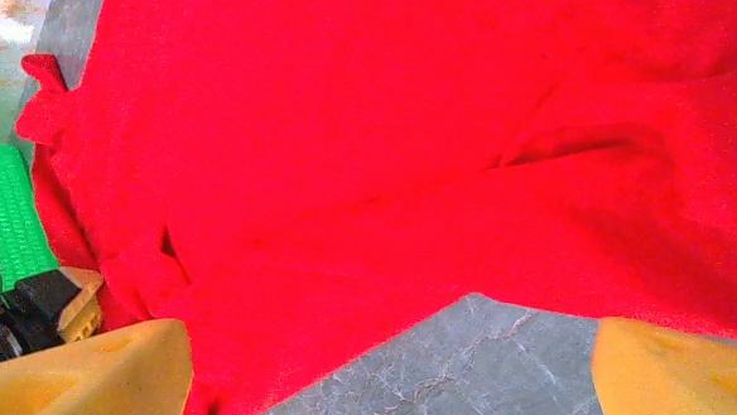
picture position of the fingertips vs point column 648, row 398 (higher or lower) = higher
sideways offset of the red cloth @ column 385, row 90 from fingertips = 0.2 centimetres to the left
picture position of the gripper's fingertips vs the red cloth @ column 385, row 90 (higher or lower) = lower
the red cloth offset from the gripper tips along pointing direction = 15.0 centimetres
